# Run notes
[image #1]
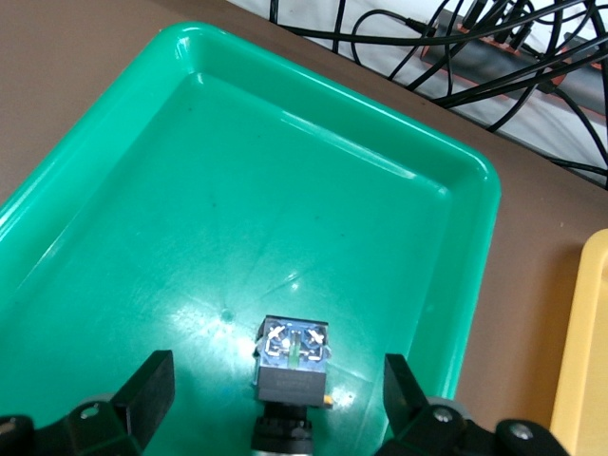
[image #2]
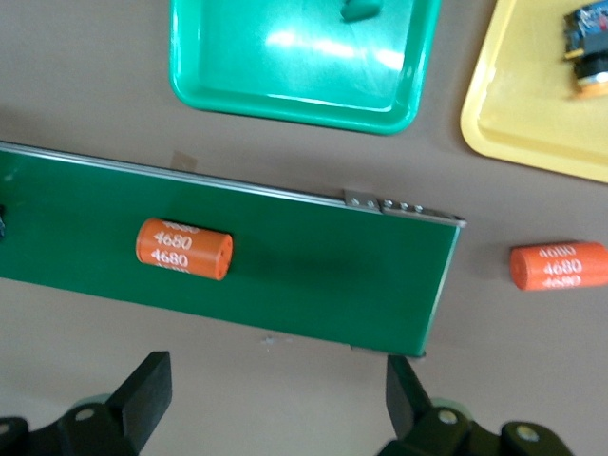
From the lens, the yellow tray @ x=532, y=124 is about 369 mm away.
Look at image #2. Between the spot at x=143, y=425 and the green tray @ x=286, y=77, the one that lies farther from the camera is the green tray @ x=286, y=77.
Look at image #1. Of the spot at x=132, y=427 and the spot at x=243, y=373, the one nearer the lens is the spot at x=132, y=427.
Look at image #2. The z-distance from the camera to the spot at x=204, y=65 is 388 mm.
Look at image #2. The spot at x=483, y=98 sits 364 mm from the camera.
